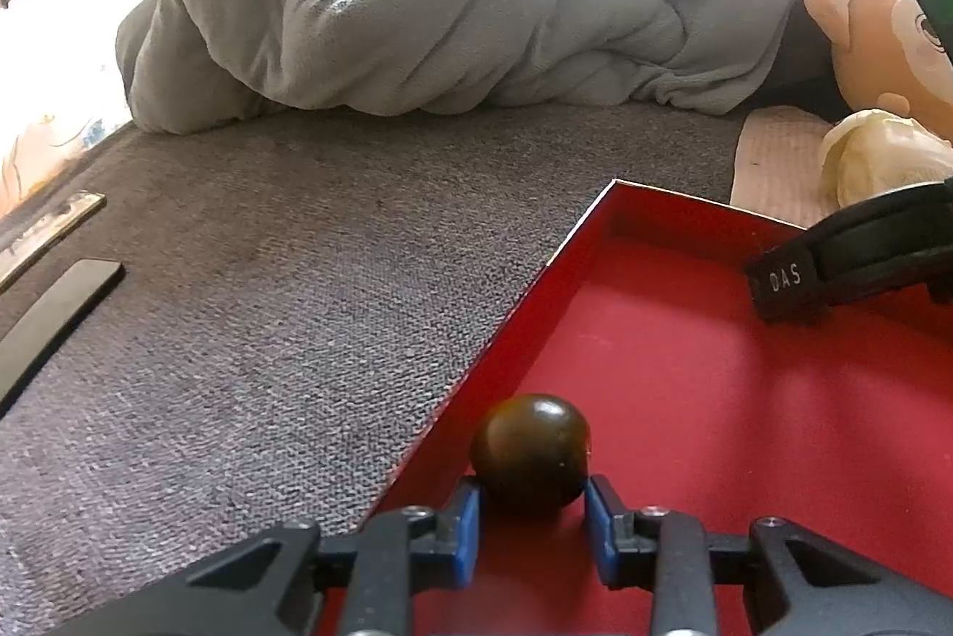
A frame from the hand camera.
Can I get the width of the dark brown round fruit? 34 mm wide.
What is the distance between the camera and the red tray? Roughly 207 mm.
